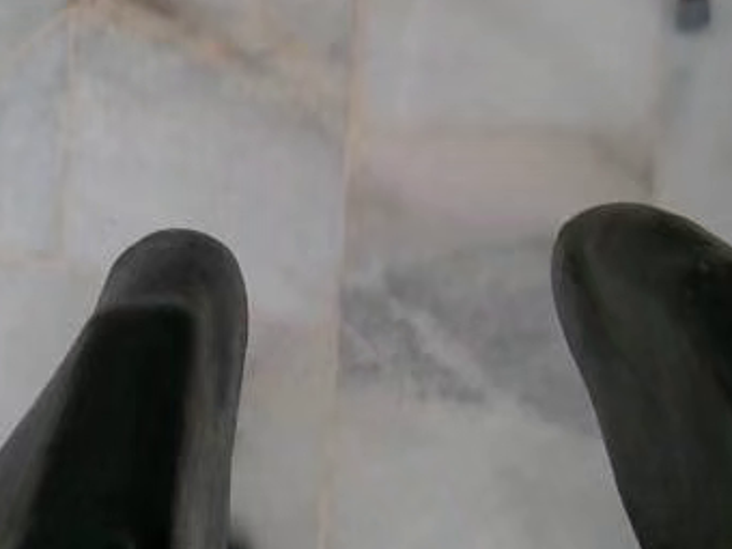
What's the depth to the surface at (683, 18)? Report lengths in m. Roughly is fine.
0.81 metres
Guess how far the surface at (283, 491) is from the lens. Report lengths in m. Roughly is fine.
0.66 metres
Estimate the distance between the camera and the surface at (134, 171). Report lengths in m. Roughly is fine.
0.70 metres
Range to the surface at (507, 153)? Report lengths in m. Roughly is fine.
0.73 metres
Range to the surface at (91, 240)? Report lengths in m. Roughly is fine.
0.68 metres
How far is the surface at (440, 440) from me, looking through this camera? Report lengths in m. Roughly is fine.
0.67 metres
